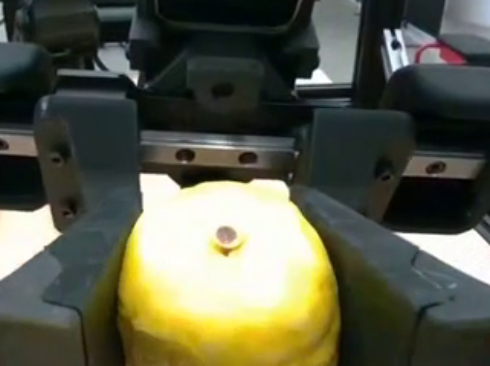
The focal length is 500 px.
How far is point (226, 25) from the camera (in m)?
0.16
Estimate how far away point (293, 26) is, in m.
0.15
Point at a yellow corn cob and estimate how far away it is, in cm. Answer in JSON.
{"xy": [231, 285], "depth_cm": 7.3}
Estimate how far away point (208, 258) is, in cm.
7.7
